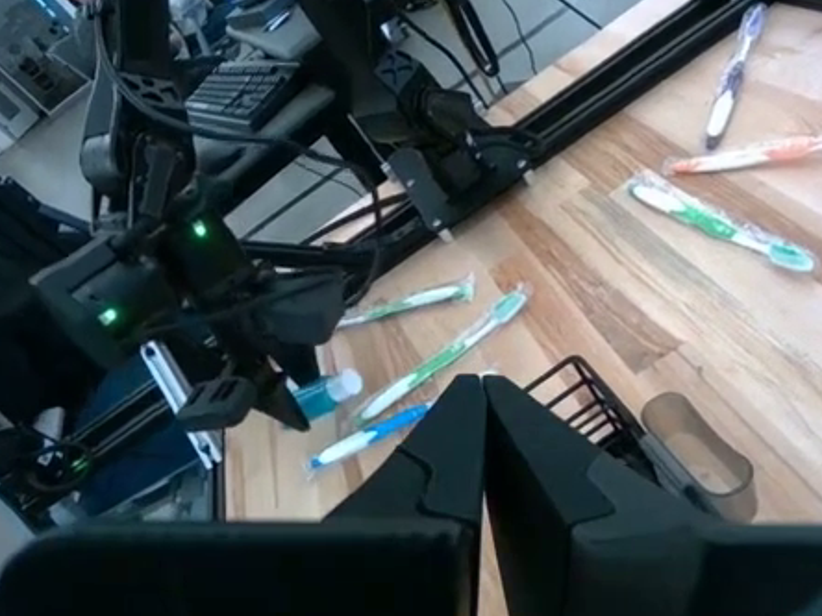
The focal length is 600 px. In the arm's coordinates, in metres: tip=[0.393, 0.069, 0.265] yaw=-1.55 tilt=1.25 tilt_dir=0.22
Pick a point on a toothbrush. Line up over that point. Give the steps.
Toothbrush: at (511, 302)
Going straight down, the gripper lands: below the picture
Gap right in the picture ≈ -0.082 m
Gap up in the picture ≈ 0.318 m
Picture right, in the arm's axes = (cos(yaw), sin(yaw)) = (cos(-1.55), sin(-1.55)) = (0.021, -1.000)
Picture up, in the arm's axes = (-sin(yaw), cos(yaw)) = (1.000, 0.021)
Move = gap right × picture right + gap up × picture up = -0.082 × (0.021, -1.000) + 0.318 × (1.000, 0.021) = (0.316, 0.089) m
Target = tip + move = (0.393, 0.069) + (0.316, 0.089) = (0.709, 0.158) m
Length of the move = √(0.316² + 0.089²) = 0.328 m
Lined up before moving (within 0.02 m)? 0.328 ≥ 0.02, so no
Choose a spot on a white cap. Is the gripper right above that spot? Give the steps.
White cap: at (343, 385)
Going straight down, the gripper lands: below the picture
Gap right in the picture ≈ -0.247 m
Gap up in the picture ≈ 0.284 m
Picture right, in the arm's axes = (cos(yaw), sin(yaw)) = (cos(-1.55), sin(-1.55)) = (0.021, -1.000)
Picture up, in the arm's axes = (-sin(yaw), cos(yaw)) = (1.000, 0.021)
Move = gap right × picture right + gap up × picture up = -0.247 × (0.021, -1.000) + 0.284 × (1.000, 0.021) = (0.279, 0.253) m
Target = tip + move = (0.393, 0.069) + (0.279, 0.253) = (0.672, 0.322) m
Length of the move = √(0.279² + 0.253²) = 0.377 m
Lined up (within 0.02 m)? 0.377 ≥ 0.02, so no
